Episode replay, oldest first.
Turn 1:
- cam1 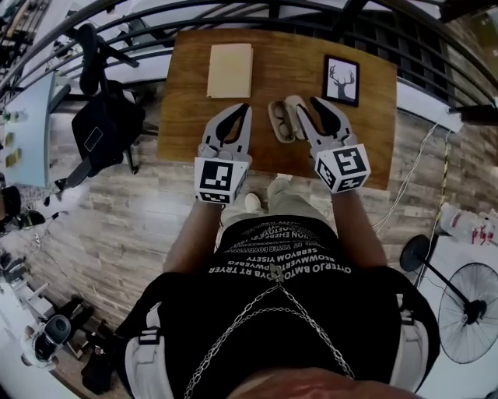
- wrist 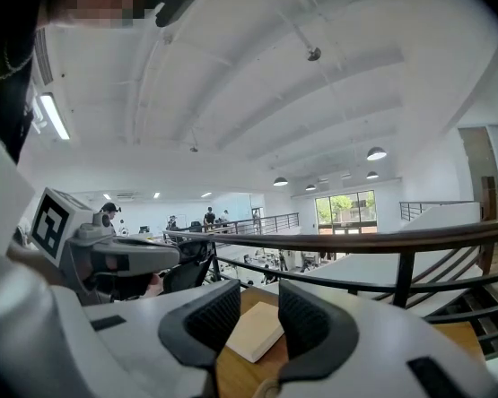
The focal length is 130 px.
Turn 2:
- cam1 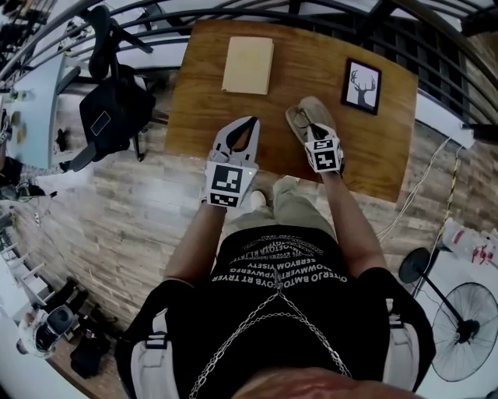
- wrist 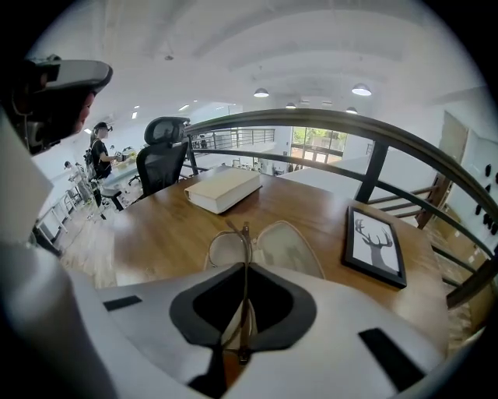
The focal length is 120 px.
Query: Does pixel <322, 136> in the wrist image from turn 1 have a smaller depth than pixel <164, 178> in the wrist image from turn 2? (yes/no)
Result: No.
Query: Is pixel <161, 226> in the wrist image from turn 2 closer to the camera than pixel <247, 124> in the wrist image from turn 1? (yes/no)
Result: Yes.
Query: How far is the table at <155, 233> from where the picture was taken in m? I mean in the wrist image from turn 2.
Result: 0.24
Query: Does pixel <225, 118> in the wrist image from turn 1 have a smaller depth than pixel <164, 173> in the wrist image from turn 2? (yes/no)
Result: No.
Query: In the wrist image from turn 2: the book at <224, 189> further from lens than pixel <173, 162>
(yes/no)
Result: No.
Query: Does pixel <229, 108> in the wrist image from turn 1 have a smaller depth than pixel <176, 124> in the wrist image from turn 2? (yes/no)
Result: No.
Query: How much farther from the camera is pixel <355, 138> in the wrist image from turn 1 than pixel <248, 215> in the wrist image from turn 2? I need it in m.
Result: 3.52
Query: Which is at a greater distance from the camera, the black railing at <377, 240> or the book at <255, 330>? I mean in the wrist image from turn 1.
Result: black railing
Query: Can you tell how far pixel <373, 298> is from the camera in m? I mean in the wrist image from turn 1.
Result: 1.08
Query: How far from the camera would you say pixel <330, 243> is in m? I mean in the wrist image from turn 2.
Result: 0.20
